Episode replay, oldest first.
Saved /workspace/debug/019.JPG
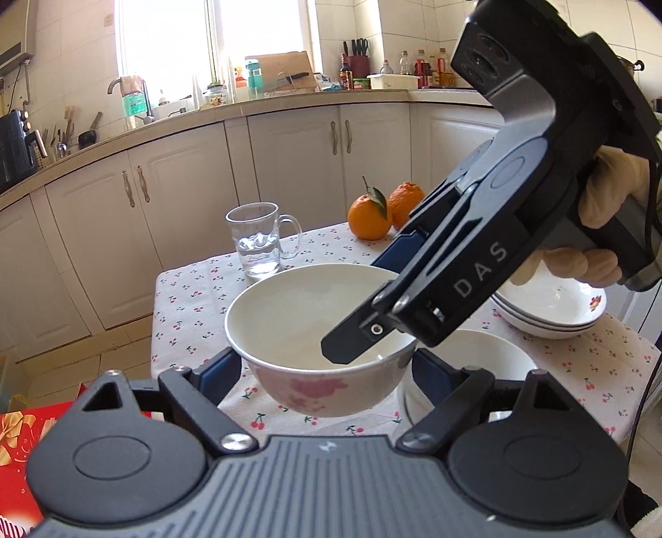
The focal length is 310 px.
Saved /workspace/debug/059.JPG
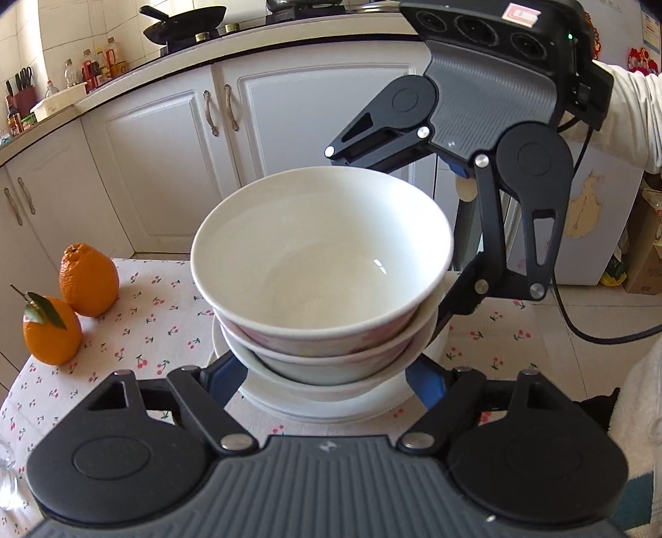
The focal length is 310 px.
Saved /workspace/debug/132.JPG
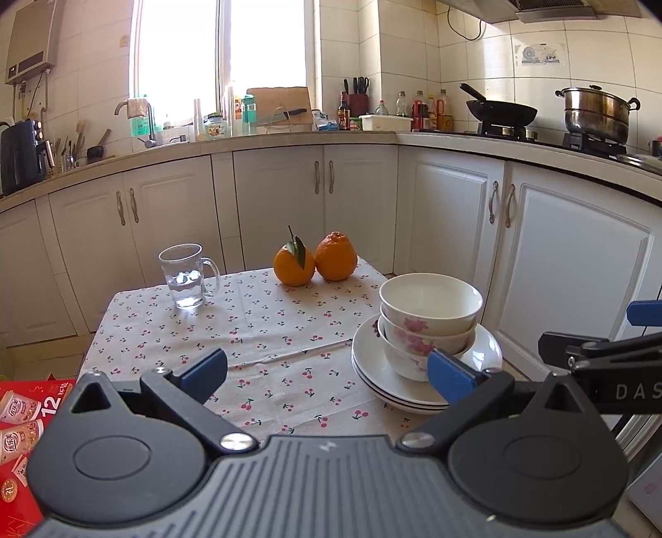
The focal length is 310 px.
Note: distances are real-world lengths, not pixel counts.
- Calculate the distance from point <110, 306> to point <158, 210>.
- 27.5 inches
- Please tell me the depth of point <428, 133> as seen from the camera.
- 42.0 inches
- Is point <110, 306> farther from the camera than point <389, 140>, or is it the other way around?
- point <389, 140>
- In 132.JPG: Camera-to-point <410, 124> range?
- 57.2 inches
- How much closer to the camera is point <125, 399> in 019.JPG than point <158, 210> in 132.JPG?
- 39.6 inches
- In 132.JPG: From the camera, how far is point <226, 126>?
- 54.9 inches
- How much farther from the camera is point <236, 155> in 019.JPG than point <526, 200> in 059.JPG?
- 36.7 inches
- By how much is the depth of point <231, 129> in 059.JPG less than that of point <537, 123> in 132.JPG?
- 9.7 inches
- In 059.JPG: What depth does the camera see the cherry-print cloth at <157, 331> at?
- 11.2 inches
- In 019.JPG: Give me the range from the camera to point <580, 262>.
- 3.9 inches
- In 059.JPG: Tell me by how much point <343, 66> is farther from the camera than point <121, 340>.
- 13.4 inches
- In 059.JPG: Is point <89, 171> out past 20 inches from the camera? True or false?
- true
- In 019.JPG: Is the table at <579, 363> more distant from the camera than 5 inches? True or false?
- true
